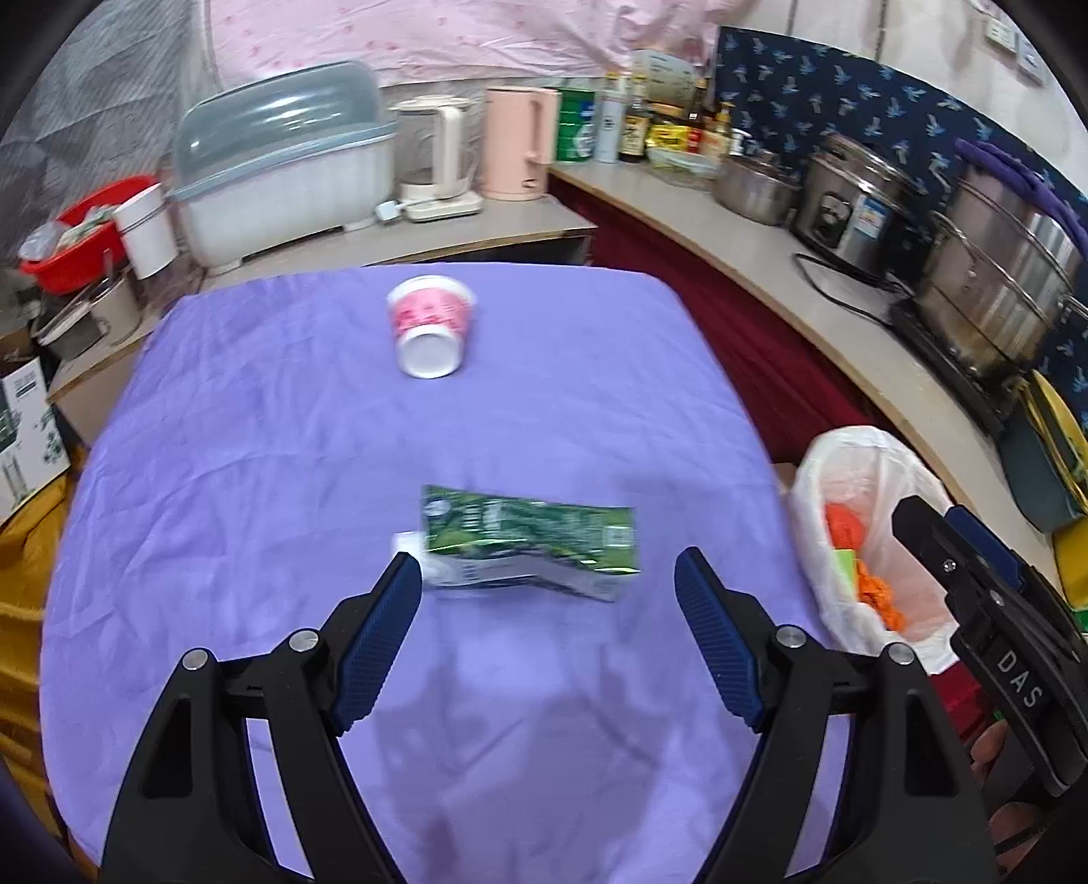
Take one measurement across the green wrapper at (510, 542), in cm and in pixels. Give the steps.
Physical span ~ 11.6 cm
Edges: (420, 535), (637, 553)
Apparent span = sqrt((637 - 420)**2 + (553 - 535)**2) = 218 px
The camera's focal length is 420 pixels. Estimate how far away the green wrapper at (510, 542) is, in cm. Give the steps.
Distance = focal length * physical span / apparent span = 420 * 11.6 / 218 = 22.3 cm
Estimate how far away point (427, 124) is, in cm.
54.2
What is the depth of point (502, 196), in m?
0.731
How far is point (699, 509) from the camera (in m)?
0.301
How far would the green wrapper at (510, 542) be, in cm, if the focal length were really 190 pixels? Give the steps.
Distance = focal length * physical span / apparent span = 190 * 11.6 / 218 = 10.1 cm
